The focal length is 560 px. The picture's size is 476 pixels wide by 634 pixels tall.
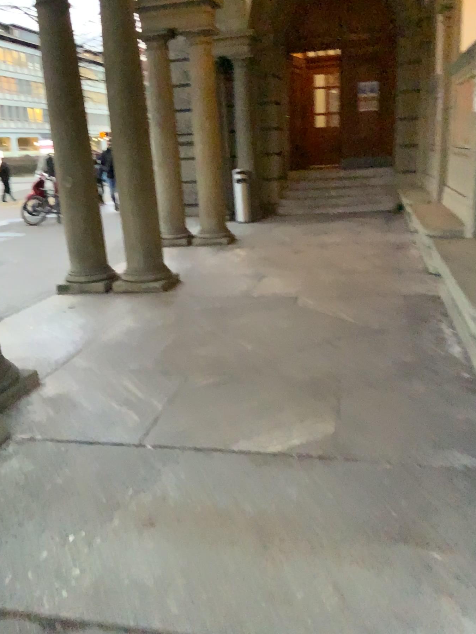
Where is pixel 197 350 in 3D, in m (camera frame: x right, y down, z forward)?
(-0.29, 0.25, 4.09)

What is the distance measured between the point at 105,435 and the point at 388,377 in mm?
1705

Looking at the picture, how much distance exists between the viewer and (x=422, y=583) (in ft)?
6.24

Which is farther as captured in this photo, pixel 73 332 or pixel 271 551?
pixel 73 332

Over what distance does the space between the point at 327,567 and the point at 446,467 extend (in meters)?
0.83

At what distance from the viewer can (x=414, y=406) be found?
3.06m

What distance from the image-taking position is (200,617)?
1822 mm

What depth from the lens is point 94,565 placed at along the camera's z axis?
6.82 ft

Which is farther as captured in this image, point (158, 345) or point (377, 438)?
point (158, 345)

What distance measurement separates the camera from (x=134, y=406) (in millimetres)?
3281

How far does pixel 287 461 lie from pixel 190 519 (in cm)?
57

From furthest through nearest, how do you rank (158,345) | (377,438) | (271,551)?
(158,345)
(377,438)
(271,551)

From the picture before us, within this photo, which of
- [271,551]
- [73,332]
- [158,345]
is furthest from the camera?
[73,332]

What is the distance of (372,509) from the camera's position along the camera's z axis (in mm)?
2277

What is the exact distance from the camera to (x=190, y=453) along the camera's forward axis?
2.75 m

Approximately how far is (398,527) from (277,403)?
116cm

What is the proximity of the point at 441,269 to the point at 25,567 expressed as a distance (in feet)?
10.7

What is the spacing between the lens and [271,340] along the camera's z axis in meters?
4.19

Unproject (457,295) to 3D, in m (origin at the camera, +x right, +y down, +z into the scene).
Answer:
(1.38, -0.14, 3.53)

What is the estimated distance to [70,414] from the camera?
3.23m

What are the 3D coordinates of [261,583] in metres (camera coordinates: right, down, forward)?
(0.08, 0.92, 1.95)

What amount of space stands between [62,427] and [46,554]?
39.8 inches
